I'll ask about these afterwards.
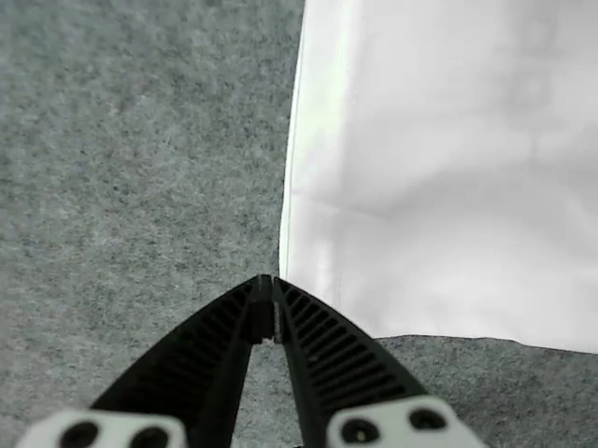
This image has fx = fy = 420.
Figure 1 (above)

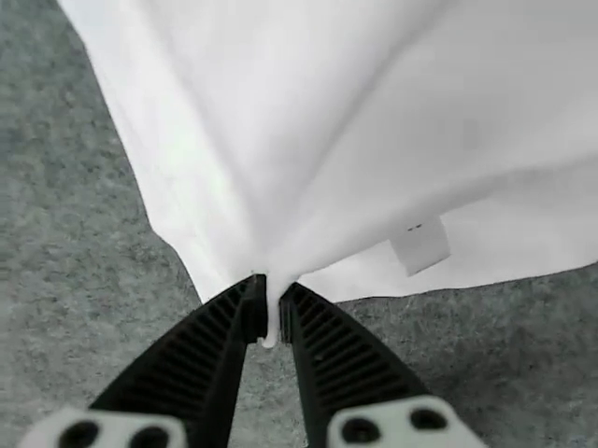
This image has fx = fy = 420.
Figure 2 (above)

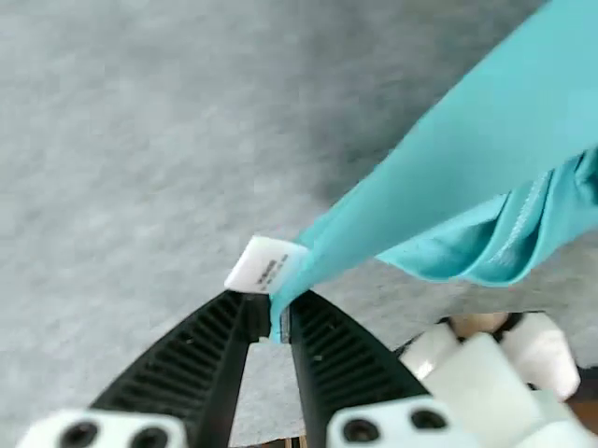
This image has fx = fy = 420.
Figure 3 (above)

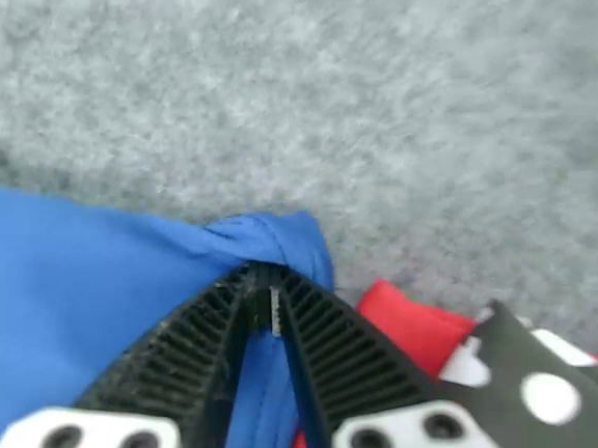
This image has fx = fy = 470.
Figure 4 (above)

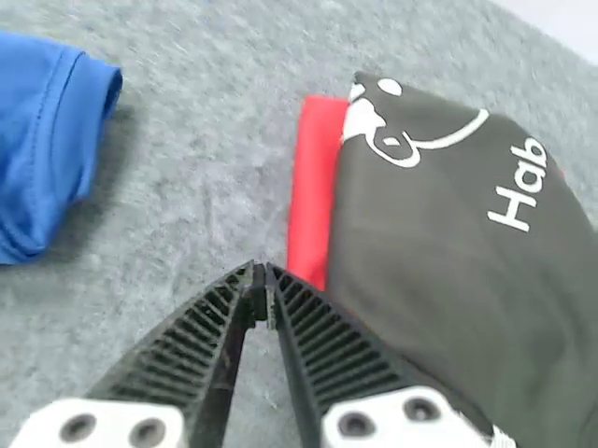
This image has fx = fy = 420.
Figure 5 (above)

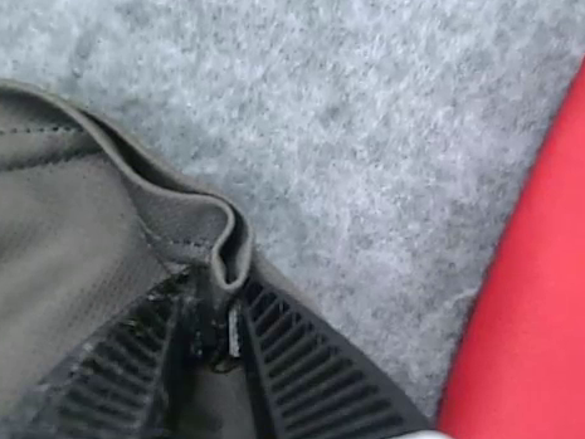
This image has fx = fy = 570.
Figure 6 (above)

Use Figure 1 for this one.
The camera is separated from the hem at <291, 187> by sixteen centimetres.
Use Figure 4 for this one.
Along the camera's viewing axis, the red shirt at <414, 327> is twelve centimetres out.
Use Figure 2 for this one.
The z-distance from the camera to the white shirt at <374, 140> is thirteen centimetres.
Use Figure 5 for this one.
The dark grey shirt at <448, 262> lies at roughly eighteen centimetres from the camera.
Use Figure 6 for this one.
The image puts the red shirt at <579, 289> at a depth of twelve centimetres.
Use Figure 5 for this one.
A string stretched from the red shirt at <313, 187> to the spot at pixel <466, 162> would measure eight centimetres.
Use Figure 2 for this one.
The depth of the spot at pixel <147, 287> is sixteen centimetres.
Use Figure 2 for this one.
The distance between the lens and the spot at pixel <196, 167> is thirteen centimetres.
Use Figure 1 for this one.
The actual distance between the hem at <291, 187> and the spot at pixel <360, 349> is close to eight centimetres.
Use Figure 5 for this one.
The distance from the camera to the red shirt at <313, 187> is twenty-one centimetres.
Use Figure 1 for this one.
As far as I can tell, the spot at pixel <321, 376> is nine centimetres from the camera.
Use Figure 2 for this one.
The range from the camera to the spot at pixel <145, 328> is seventeen centimetres.
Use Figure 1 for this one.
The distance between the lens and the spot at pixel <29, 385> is twenty centimetres.
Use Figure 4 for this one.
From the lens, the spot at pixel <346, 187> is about thirteen centimetres away.
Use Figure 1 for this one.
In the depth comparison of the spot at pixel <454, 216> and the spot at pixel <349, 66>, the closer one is the spot at pixel <349, 66>.
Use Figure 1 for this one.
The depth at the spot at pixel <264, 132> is fifteen centimetres.
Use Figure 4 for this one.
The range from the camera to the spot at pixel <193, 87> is twelve centimetres.
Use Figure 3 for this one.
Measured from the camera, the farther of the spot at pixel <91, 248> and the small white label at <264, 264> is the spot at pixel <91, 248>.
